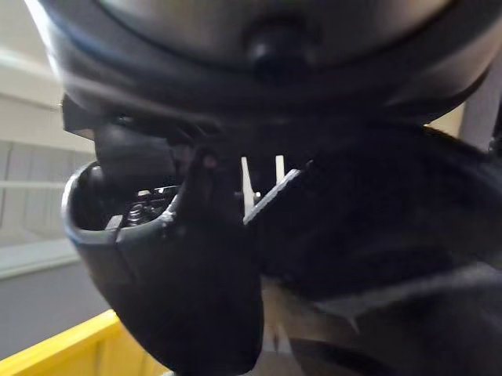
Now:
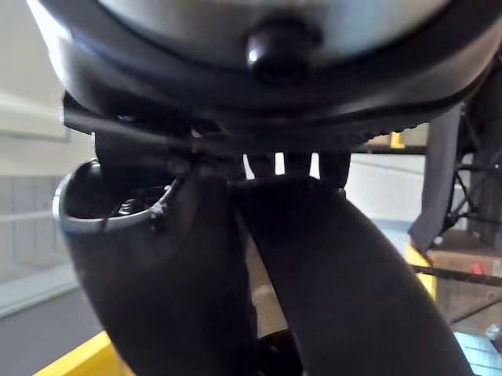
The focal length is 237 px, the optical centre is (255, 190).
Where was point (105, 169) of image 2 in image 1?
on the gripper
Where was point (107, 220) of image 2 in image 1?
on the gripper
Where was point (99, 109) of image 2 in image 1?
on the gripper
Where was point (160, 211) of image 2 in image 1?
moved
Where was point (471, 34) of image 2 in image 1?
on the gripper
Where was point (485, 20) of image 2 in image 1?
on the gripper
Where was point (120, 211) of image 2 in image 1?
on the gripper
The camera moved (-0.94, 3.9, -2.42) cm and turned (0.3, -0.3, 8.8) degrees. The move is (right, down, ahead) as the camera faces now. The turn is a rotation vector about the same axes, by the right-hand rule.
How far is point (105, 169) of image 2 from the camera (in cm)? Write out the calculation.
Match in image 1: it moves with the camera, so can't triangulate
Depth ≈ 6.2 cm
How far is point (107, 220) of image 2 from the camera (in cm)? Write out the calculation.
Match in image 1: it moves with the camera, so can't triangulate
Depth ≈ 5.5 cm
